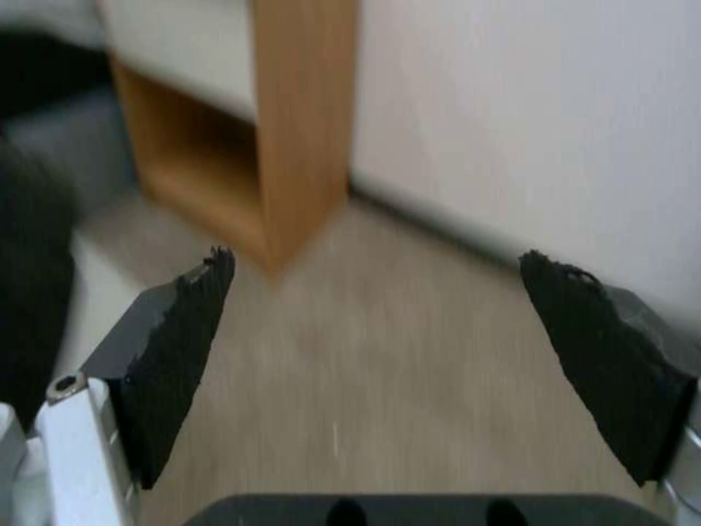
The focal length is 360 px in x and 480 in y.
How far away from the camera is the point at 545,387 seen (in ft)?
2.119

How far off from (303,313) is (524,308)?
18.77 inches

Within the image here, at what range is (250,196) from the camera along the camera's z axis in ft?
2.714

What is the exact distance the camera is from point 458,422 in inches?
23.16

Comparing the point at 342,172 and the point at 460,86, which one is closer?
the point at 460,86

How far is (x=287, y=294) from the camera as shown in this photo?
2.418 feet

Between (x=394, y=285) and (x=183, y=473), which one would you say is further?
(x=394, y=285)

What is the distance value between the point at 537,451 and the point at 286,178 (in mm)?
559

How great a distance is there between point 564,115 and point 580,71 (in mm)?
59

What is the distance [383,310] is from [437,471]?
0.266 m

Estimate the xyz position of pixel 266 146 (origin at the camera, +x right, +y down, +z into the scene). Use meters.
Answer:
(-0.146, -0.153, 0.608)

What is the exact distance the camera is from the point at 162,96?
0.810m

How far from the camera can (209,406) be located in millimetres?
567

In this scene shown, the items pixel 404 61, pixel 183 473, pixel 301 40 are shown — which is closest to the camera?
pixel 183 473

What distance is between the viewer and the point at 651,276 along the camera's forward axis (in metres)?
0.660

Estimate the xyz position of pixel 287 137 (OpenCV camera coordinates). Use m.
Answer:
(-0.119, -0.176, 0.651)

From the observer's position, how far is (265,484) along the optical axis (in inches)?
19.77

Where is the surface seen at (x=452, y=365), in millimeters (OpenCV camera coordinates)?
(186, 140, 661)

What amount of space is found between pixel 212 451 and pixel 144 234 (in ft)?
1.573

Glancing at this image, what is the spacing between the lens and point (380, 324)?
2.323ft

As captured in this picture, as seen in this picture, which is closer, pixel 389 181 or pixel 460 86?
pixel 460 86

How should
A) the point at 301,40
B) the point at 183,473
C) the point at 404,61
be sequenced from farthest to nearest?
the point at 404,61, the point at 301,40, the point at 183,473

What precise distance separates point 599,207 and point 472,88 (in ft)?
0.955
